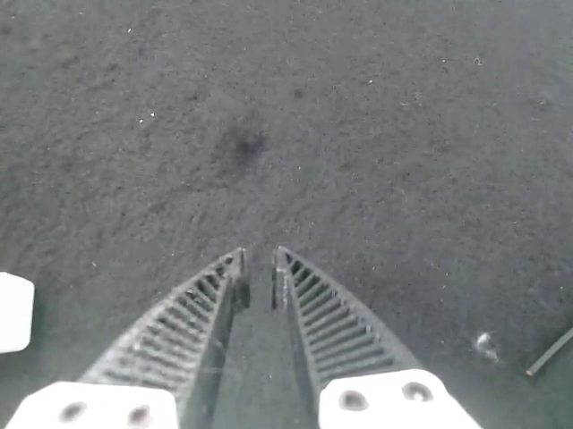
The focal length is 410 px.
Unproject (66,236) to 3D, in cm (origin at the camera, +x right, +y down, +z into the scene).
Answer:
(-10.0, 1.3, 19.1)

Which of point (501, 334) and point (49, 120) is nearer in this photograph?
point (501, 334)

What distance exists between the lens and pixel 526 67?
0.759ft

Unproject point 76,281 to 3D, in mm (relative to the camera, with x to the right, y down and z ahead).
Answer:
(-92, 32, 183)

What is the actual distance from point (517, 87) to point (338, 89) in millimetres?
99

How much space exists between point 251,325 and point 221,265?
0.066 meters

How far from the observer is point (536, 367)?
0.552 ft

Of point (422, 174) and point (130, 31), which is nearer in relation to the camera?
point (422, 174)

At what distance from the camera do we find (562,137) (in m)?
0.214

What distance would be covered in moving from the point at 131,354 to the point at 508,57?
0.817 feet

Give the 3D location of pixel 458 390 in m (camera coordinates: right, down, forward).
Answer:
(0.072, 0.074, 0.166)

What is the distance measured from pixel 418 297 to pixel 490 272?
3.6cm

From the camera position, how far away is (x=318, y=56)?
0.766 feet

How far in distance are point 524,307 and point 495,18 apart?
0.174 metres

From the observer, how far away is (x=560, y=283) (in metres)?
0.184

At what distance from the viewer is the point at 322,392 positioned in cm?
7.7

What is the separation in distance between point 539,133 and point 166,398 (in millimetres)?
223

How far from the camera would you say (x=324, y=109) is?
0.220 m

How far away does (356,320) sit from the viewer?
97 millimetres

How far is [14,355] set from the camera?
171 mm

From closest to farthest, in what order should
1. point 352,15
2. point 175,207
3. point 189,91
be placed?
point 175,207, point 189,91, point 352,15

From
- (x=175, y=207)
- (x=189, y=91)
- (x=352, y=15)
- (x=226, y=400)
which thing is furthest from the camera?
(x=352, y=15)

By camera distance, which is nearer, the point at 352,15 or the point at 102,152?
the point at 102,152
